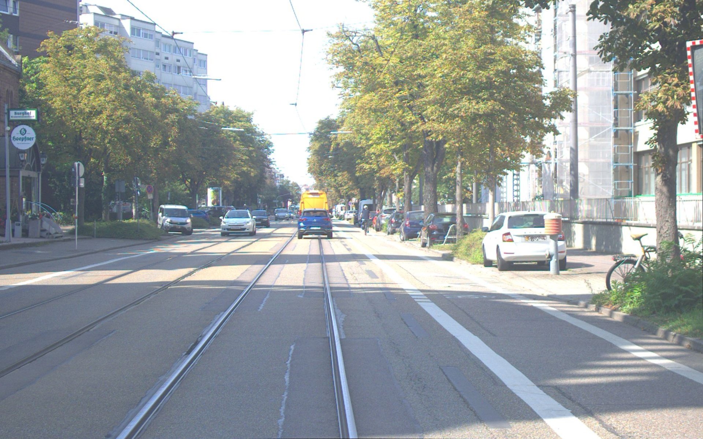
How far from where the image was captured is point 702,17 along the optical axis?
1794 centimetres

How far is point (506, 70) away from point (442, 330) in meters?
21.4

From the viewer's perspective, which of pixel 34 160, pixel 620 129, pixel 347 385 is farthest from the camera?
pixel 620 129

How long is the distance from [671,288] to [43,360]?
27.1 ft

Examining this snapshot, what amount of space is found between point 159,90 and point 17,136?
39.8 ft

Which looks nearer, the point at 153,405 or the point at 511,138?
the point at 153,405

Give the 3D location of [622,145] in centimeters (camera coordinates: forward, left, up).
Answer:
(6998, -1527, 385)

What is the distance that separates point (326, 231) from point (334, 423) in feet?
179

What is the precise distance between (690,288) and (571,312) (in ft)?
8.06

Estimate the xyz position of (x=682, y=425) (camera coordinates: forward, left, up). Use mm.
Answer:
(8840, -2349, -1476)

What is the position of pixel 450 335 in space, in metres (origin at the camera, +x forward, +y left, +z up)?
(14.85, -1.20, -1.42)

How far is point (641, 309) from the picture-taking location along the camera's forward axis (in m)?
17.5

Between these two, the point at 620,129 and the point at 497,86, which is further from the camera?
the point at 620,129

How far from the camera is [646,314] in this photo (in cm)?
1697

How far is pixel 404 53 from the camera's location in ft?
180

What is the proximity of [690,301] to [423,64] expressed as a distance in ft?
100

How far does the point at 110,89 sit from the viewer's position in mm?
62803

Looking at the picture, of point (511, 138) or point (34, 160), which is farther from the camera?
point (34, 160)

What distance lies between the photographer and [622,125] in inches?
2757

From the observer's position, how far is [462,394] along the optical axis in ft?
33.6

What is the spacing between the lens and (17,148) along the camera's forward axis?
175 feet

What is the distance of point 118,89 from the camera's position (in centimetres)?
6216

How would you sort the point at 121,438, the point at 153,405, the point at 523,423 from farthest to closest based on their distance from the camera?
the point at 153,405 → the point at 523,423 → the point at 121,438
